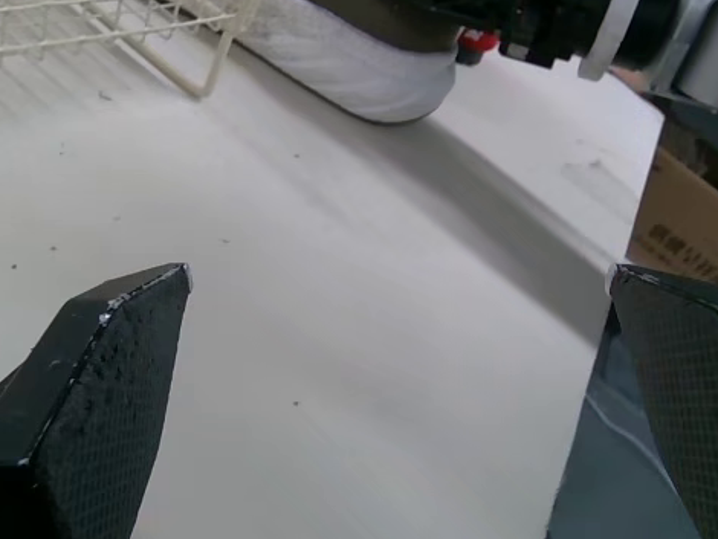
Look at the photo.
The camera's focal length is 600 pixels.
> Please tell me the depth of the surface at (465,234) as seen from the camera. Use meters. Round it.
0.26 meters
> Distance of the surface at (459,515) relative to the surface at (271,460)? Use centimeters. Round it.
5 centimeters
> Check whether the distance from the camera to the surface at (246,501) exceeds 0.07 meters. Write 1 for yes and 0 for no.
1
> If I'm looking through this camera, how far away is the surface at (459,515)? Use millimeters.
163 millimeters
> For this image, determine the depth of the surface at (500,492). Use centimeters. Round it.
18 centimeters
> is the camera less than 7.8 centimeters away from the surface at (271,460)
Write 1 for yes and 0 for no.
0
